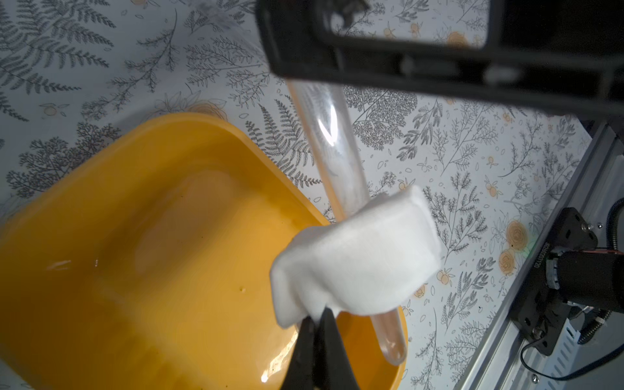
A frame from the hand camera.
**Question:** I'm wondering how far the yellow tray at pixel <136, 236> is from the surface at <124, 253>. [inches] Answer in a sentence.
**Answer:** The Euclidean distance from the surface at <124, 253> to the yellow tray at pixel <136, 236> measures 0.6 inches.

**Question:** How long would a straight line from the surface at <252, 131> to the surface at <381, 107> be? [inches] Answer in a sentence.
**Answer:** The distance separating the surface at <252, 131> and the surface at <381, 107> is roughly 6.2 inches.

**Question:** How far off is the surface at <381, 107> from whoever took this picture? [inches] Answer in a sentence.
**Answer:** The surface at <381, 107> is at a depth of 10.7 inches.

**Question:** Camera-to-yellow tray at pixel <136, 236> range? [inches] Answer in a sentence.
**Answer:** The yellow tray at pixel <136, 236> is at a depth of 7.1 inches.

